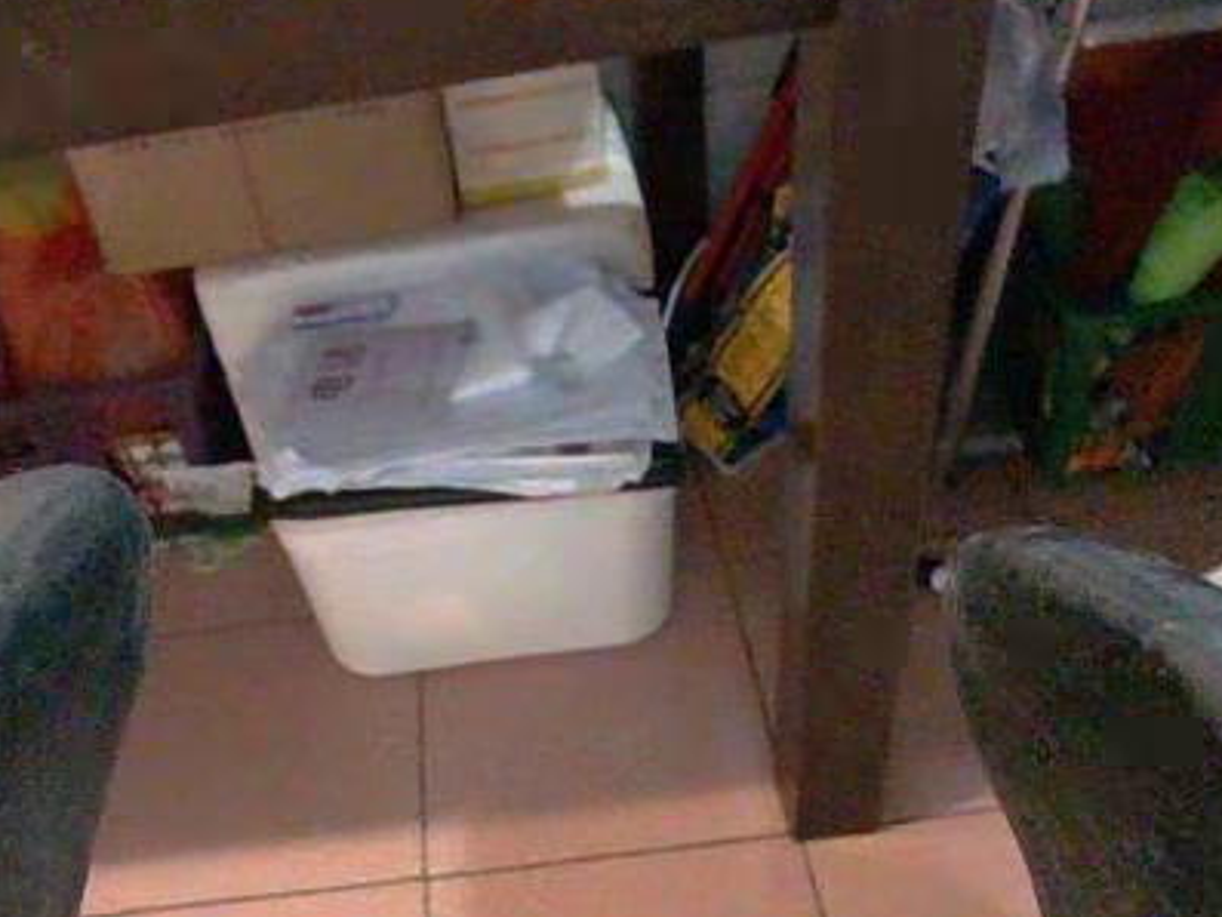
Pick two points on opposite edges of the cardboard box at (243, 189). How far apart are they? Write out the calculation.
Physical span: about 29.4 cm
Edges: (91, 214), (446, 158)
Apparent span = sqrt((446 - 91)^2 + (214 - 158)^2) = 359 px
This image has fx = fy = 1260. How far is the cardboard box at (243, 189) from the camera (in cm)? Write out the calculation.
Depth = focal length * physical span / apparent span = 1260 * 29.4 / 359 = 103.2 cm
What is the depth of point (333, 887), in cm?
93.8
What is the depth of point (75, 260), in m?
1.082
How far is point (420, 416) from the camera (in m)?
0.917
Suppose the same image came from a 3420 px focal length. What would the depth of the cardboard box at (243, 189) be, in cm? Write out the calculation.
Depth = focal length * physical span / apparent span = 3420 * 29.4 / 359 = 280.1 cm
